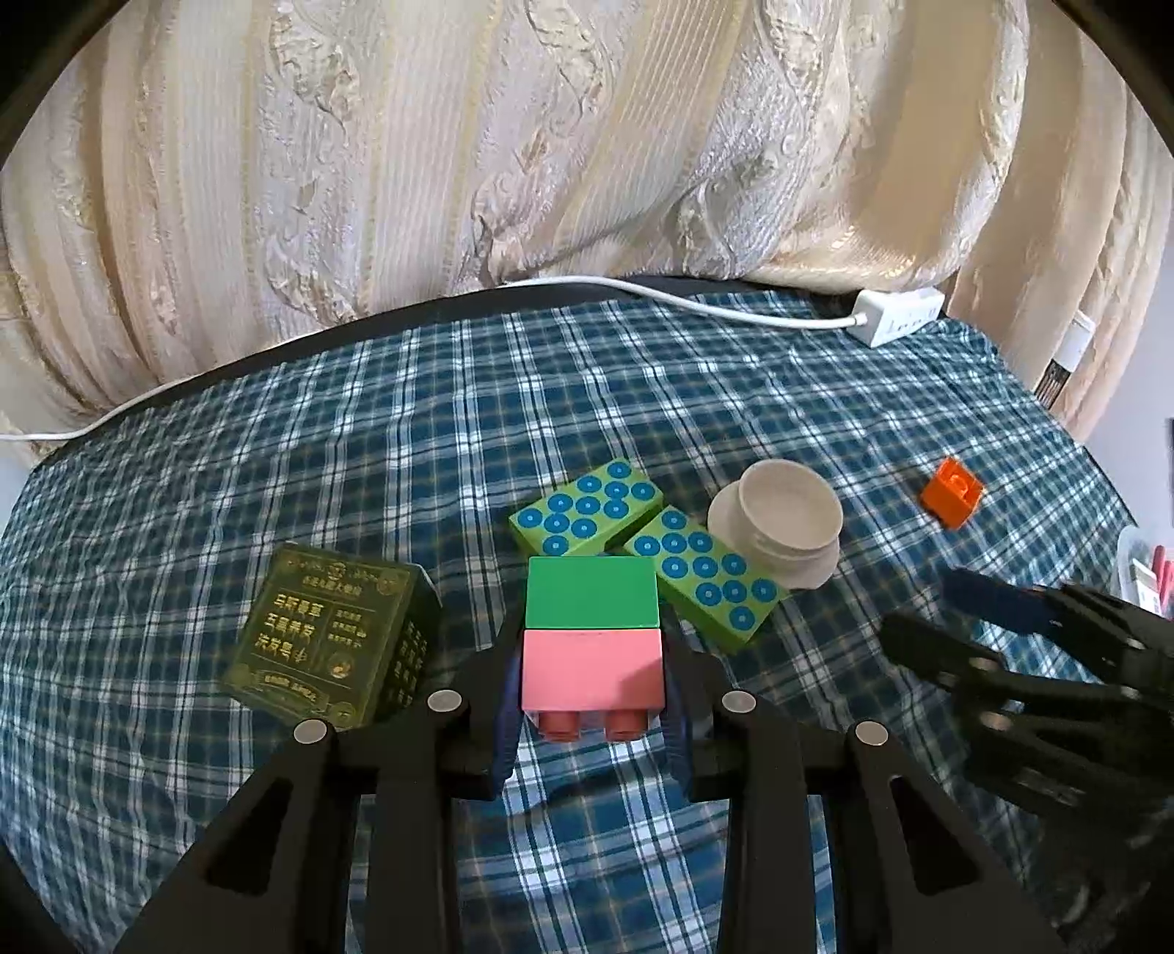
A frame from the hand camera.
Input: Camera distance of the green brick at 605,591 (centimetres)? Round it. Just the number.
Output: 11
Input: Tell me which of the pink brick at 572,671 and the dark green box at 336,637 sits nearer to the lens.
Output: pink brick
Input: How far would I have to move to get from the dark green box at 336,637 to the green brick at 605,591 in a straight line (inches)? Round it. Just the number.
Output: 4
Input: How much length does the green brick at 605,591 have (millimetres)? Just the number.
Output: 31
